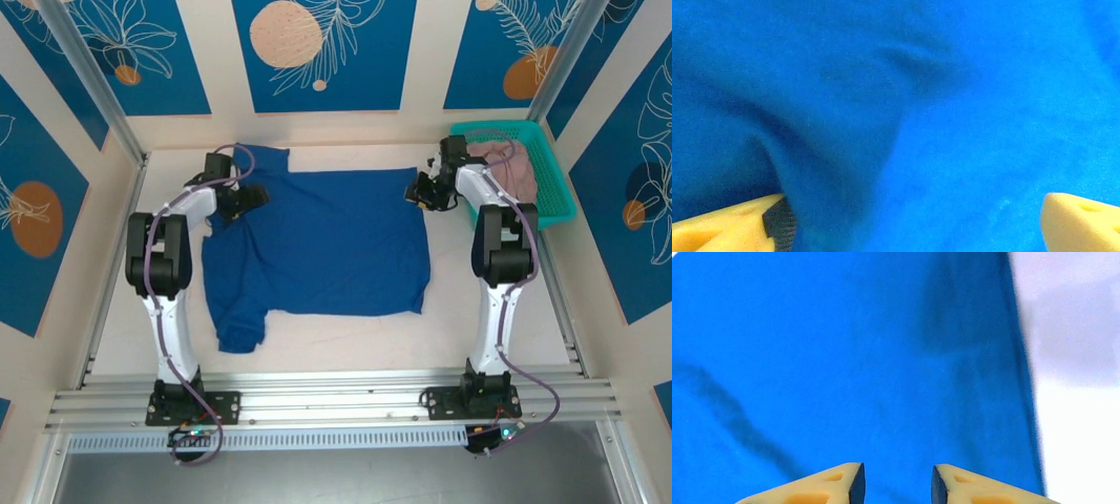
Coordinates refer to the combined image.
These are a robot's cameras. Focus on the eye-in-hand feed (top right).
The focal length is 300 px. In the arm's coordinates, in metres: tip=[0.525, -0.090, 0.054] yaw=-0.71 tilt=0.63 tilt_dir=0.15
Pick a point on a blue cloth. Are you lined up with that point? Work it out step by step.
Blue cloth: pixel (957, 70)
Going straight down, the gripper lands at: (890, 189)
Gap right in the image ≈ 0.029 m
Gap up in the image ≈ 0.047 m
Image right, in the arm's axes = (cos(yaw), sin(yaw)) = (cos(-0.71), sin(-0.71)) = (0.758, -0.652)
Image up, in the arm's axes = (-sin(yaw), cos(yaw)) = (0.652, 0.758)
Move = gap right × image right + gap up × image up = 0.029 × (0.758, -0.652) + 0.047 × (0.652, 0.758) = (0.053, 0.017) m
New position = tip + move = (0.525, -0.090) + (0.053, 0.017) = (0.578, -0.073) m
Length of the move = √(0.053² + 0.017²) = 0.056 m
Lined up (within 0.02 m)? 0.056 ≥ 0.02, so no
